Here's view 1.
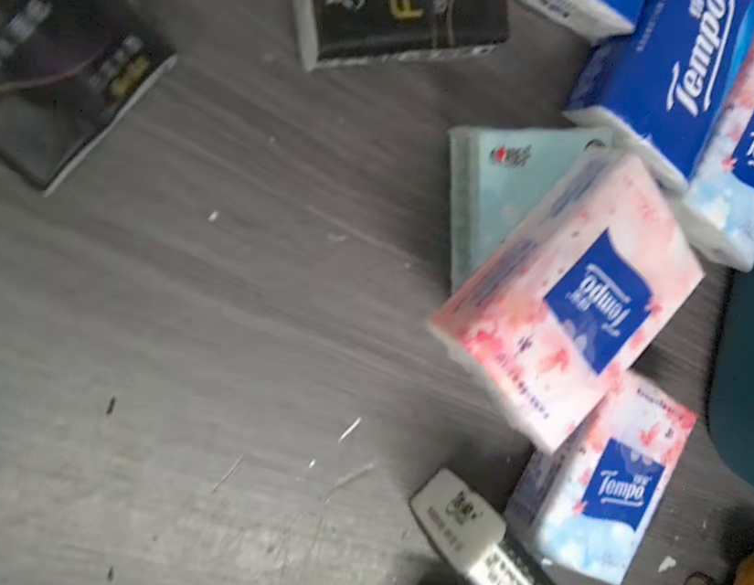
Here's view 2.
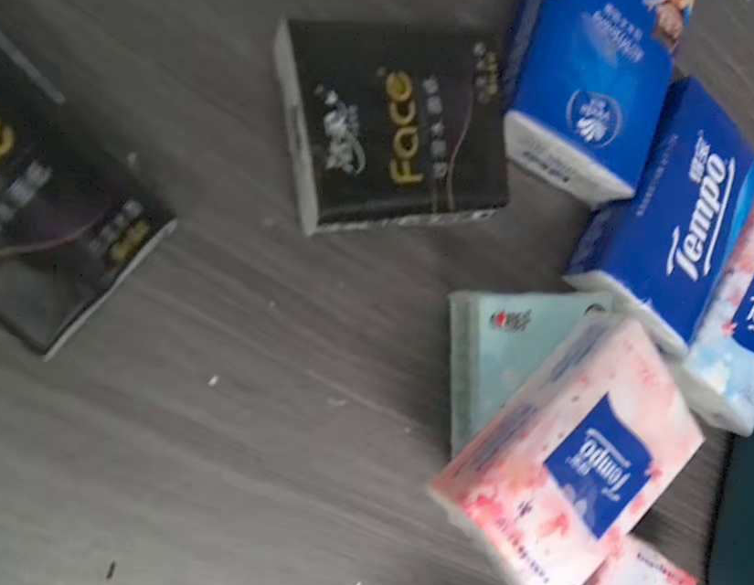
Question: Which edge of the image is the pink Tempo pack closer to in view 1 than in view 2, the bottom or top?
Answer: Top

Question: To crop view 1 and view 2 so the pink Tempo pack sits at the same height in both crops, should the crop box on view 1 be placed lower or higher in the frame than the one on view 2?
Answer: Higher

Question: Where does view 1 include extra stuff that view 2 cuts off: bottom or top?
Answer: Bottom

